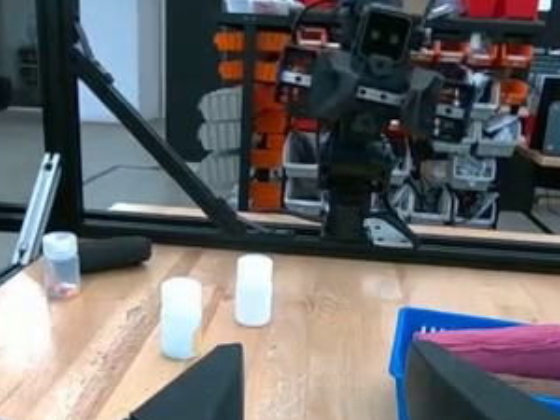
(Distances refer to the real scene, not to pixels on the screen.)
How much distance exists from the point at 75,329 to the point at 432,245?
1.515ft

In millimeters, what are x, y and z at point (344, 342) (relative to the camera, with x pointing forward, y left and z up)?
(536, -58, -120)

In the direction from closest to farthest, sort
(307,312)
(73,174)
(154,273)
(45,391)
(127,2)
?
(45,391), (307,312), (154,273), (73,174), (127,2)

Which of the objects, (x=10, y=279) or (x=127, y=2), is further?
(x=127, y=2)

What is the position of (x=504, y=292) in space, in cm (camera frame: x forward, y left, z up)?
(67.3, -25.2, -9.3)

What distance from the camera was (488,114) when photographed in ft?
7.345

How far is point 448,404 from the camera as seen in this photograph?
83mm

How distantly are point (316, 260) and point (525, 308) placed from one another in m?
0.244

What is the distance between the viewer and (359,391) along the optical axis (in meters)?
0.457

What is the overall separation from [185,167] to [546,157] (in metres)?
1.758

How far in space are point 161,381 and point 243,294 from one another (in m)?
0.128

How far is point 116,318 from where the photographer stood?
0.558 metres

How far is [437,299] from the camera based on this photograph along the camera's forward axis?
25.36 inches

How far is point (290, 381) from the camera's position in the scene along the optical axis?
1.521 feet

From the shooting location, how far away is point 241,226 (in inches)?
30.25

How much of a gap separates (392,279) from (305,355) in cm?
22.0

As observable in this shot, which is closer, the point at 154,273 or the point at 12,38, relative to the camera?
the point at 154,273

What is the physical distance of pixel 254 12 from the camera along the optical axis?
8.125 ft

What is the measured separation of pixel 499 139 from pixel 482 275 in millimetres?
1662

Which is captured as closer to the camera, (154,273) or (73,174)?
(154,273)

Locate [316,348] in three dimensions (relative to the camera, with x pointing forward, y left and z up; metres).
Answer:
(0.521, -0.032, -0.122)

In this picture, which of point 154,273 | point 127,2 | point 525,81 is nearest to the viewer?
point 154,273

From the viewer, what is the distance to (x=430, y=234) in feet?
2.687
